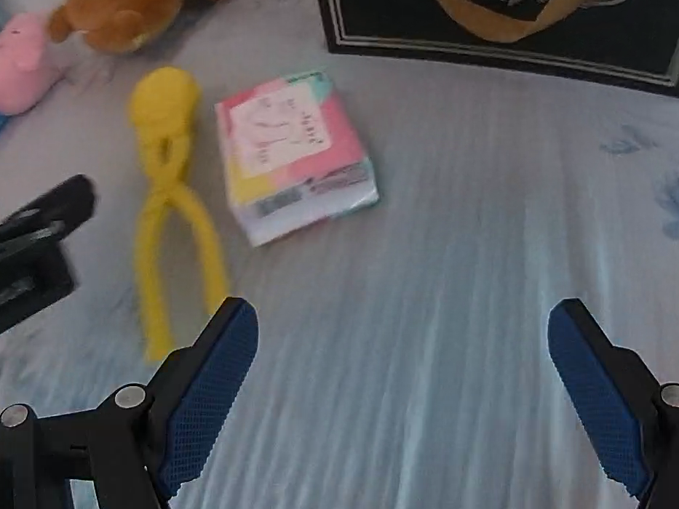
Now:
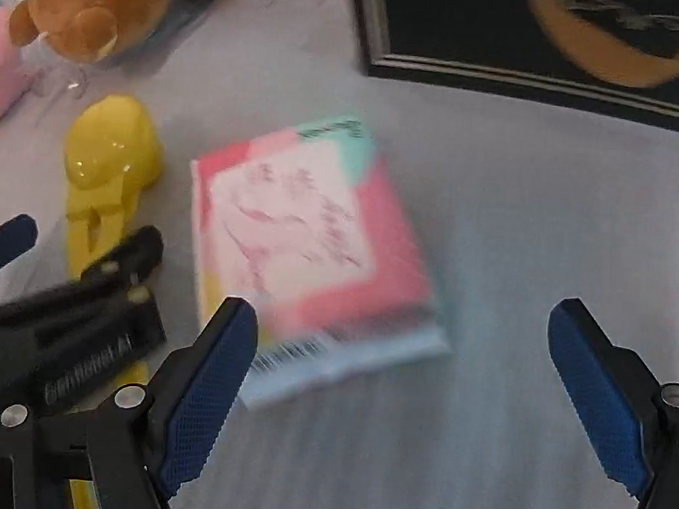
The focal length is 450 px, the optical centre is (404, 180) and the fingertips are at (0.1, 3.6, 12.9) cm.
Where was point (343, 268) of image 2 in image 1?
[314, 145]
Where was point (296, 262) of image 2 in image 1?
[285, 145]
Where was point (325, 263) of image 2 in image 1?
[302, 144]
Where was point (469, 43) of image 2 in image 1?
[399, 24]
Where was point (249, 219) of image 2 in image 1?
[257, 127]
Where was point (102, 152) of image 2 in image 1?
[165, 101]
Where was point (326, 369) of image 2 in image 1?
[304, 215]
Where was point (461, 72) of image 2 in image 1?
[395, 45]
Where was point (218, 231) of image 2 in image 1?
[238, 136]
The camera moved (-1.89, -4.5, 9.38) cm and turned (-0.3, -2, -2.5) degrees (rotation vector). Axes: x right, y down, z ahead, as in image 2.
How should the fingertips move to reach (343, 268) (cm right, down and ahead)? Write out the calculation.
Same point in image 1: (314, 145)
Lens distortion: small
Corrected for the turn = (314, 145) rotated by (0.3, 2, 2.5) degrees = (332, 139)
Parallax in y = 139 - 268 = -129 px
Pixels from centre = 139 - 180 = -41 px
Depth = (focal length × move down - pixels from centre × move ahead) / parallax = (450 × (-4.5) - (-41) × 9.38) / (-129) = (-2025 - (-384.58)) / (-129) = -1640.42 / (-129) = 12.7 cm
Right of the camera = (x - centre x) × depth / focal length = (343 - 404) × 12.7 / 450 = -1.7 cm
Down from the camera = (y - centre y) × depth / focal length = (268 - 180) × 12.7 / 450 = 2.5 cm
From the fingertips = (right, down, depth) - fingertips = (-1.7, 2.5, 12.7) - (0.1, 3.6, 12.9) = (-1.8, -1.1, -0.2) cm
Is that point where the fingertips would close? maybe
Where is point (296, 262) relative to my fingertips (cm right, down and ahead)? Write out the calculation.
Same point in image 1: (285, 145)
Lens distortion: small
Corrected for the turn = (285, 145) rotated by (0.3, 2, 2.5) degrees = (303, 138)
Parallax in y = 138 - 262 = -124 px
Pixels from centre = 138 - 180 = -42 px
Depth = (focal length × move down - pixels from centre × move ahead) / parallax = (450 × (-4.5) - (-42) × 9.38) / (-124) = (-2025 - (-393.96)) / (-124) = -1631.04 / (-124) = 13.2 cm
Right of the camera = (x - centre x) × depth / focal length = (296 - 404) × 13.2 / 450 = -3.2 cm
Down from the camera = (y - centre y) × depth / focal length = (262 - 180) × 13.2 / 450 = 2.4 cm
From the fingertips = (right, down, depth) - fingertips = (-3.2, 2.4, 13.2) - (0.1, 3.6, 12.9) = (-3.3, -1.2, 0.3) cm
Is that point where the fingertips would close? maybe
